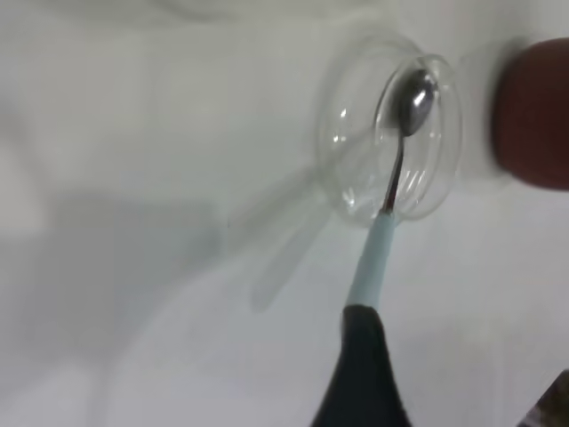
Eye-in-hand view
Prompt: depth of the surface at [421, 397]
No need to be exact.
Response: I'd estimate 13 in.

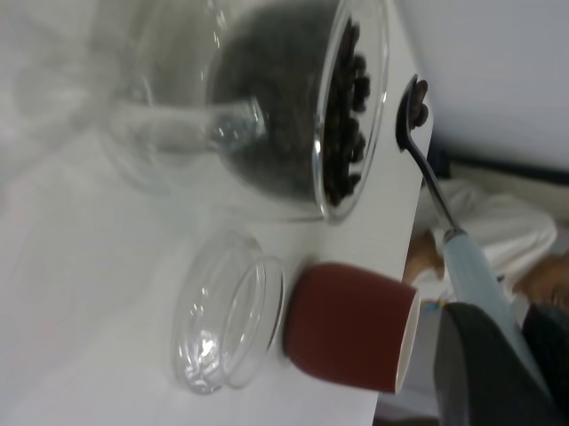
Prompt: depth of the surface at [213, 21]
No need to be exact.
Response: I'd estimate 9 in.

